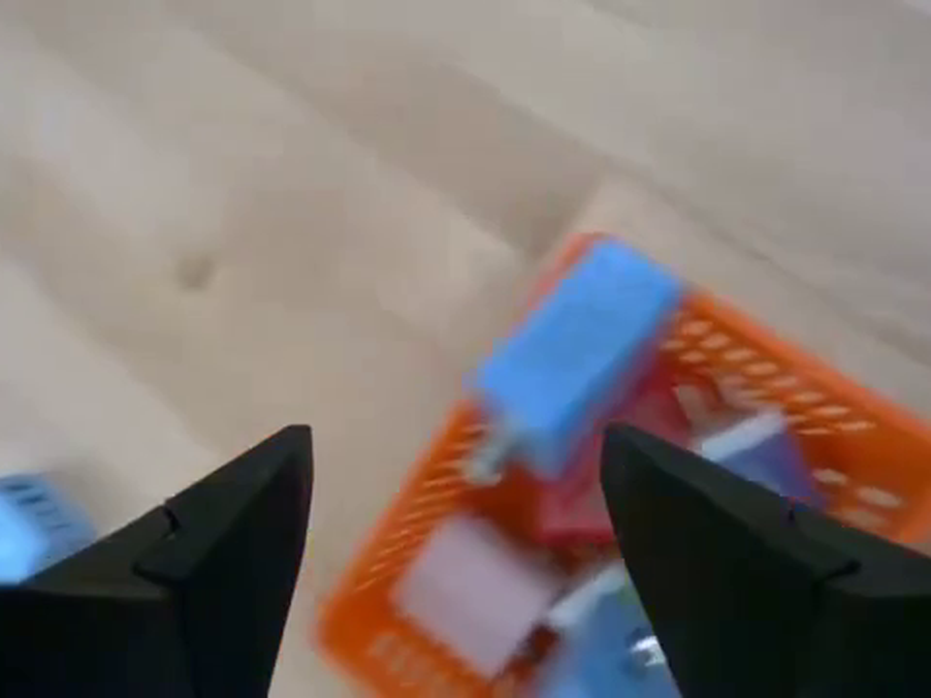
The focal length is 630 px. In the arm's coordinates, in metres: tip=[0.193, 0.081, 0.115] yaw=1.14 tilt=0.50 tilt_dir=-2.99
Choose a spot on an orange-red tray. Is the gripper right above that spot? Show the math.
Orange-red tray: pixel (836, 419)
Where the gripper would land: (510, 428)
Error right in the picture ≈ 0.087 m
Error up in the picture ≈ 0.002 m
Picture right, in the arm's axes = (cos(yaw), sin(yaw)) = (cos(1.14), sin(1.14)) = (0.418, 0.909)
Picture up, in the arm's axes = (-sin(yaw), cos(yaw)) = (-0.909, 0.418)
Move = error right × picture right + error up × picture up = 0.087 × (0.418, 0.909) + 0.002 × (-0.909, 0.418) = (0.035, 0.080) m
Target = tip + move = (0.193, 0.081) + (0.035, 0.080) = (0.228, 0.161) m
Distance to move = √(0.035² + 0.080²) = 0.087 m
Lined up (within 0.02 m)? 0.087 ≥ 0.02, so no
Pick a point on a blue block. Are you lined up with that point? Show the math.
Blue block: pixel (577, 349)
Where the gripper would land: (510, 428)
Error right in the picture ≈ 0.017 m
Error up in the picture ≈ 0.021 m
Picture right, in the arm's axes = (cos(yaw), sin(yaw)) = (cos(1.14), sin(1.14)) = (0.418, 0.909)
Picture up, in the arm's axes = (-sin(yaw), cos(yaw)) = (-0.909, 0.418)
Move = error right × picture right + error up × picture up = 0.017 × (0.418, 0.909) + 0.021 × (-0.909, 0.418) = (-0.012, 0.024) m
Target = tip + move = (0.193, 0.081) + (-0.012, 0.024) = (0.181, 0.105) m
Distance to move = √((-0.012)² + 0.024²) = 0.027 m
Lined up (within 0.02 m)? 0.027 ≥ 0.02, so no
